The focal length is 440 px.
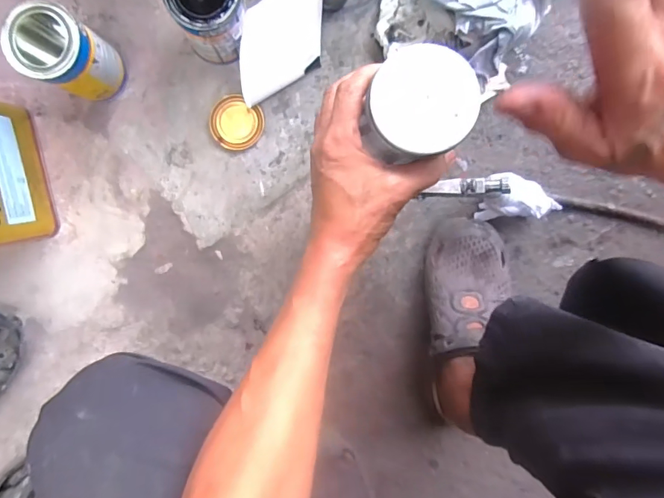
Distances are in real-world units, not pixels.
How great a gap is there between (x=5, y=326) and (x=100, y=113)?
279 millimetres

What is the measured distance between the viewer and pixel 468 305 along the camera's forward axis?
55.1cm

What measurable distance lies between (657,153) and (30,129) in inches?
23.33

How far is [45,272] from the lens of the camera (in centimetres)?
52.6

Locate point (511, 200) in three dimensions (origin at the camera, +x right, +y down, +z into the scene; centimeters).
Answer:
(20.5, -5.8, 52.8)

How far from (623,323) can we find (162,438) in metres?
0.388

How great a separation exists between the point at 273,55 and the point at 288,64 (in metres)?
0.021

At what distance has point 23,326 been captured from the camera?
0.511 metres

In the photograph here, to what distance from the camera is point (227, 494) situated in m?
0.282

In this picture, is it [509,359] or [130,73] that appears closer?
[509,359]

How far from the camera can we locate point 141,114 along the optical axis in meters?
0.507

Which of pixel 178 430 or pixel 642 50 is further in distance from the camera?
pixel 178 430

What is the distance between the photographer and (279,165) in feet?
1.746

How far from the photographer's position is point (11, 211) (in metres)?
0.431

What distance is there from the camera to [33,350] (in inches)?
20.93

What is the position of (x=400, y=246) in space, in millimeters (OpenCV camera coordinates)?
(87, -5, 582)

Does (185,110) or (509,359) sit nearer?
(509,359)

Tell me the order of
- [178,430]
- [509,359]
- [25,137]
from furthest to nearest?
[25,137], [509,359], [178,430]

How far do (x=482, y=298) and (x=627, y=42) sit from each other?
1.353ft

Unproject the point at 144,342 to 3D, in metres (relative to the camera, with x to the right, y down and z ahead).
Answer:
(-0.246, 0.121, 0.558)

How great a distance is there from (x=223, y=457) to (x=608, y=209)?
0.564 m

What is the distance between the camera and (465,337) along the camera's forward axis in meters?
0.532

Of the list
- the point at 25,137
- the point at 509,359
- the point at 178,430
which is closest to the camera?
the point at 178,430
